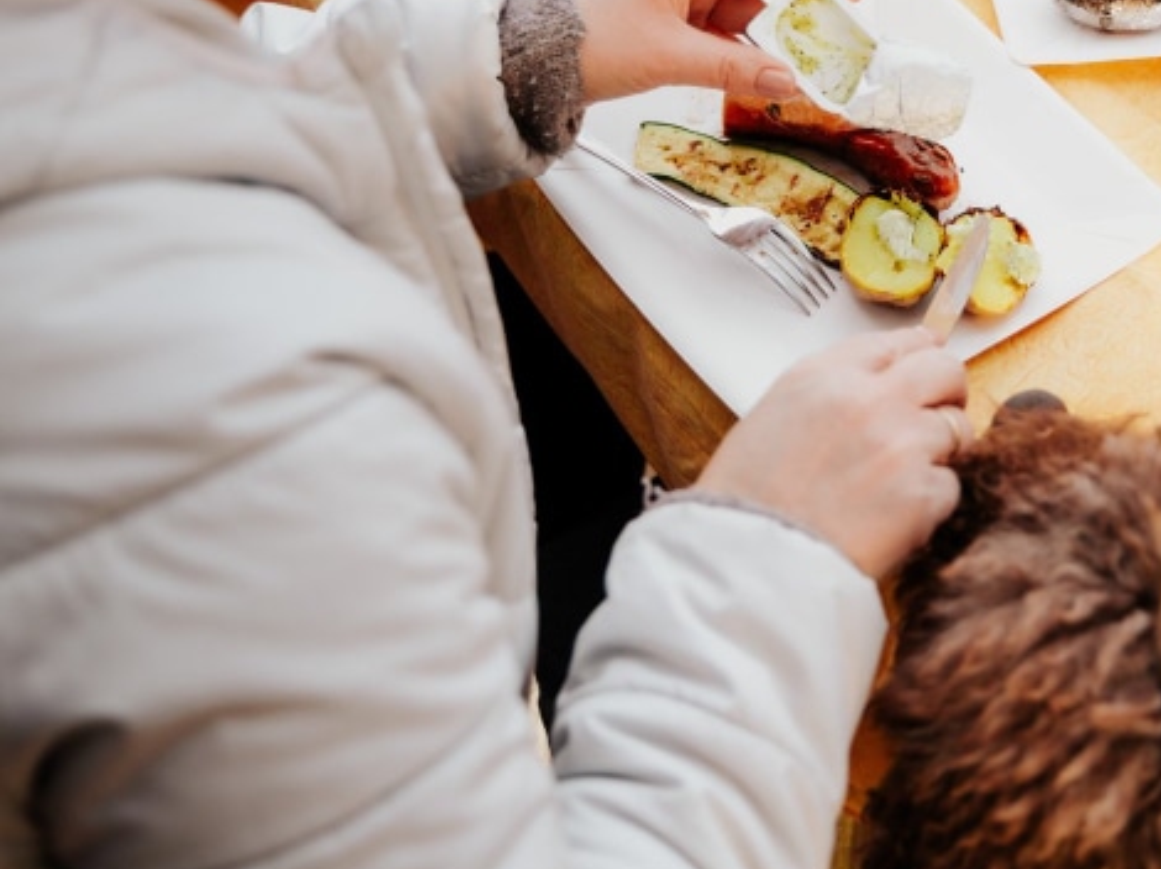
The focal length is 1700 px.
Tell me the distance from the viewpoint to the roasted potato slice at (890, 248).
(a) 181.8 cm
(b) 84.7 cm
(c) 124.1 cm
(d) 266.3 cm
b

What's the z-distance of the grilled zucchini slice at (752, 181) from the camera?
(a) 90.2 cm
(b) 156.3 cm
a

The silver fork is how far from the camera?
(a) 174.0 cm
(b) 85.9 cm
(c) 42.4 cm
b

Tell me how far into the scene the table knife sits, measured from the camera.
(a) 80.9 cm
(b) 125.1 cm
a

Which of these two is further from the camera: the spot at (386, 773), the spot at (1098, 45)?
(a) the spot at (386, 773)
(b) the spot at (1098, 45)
b

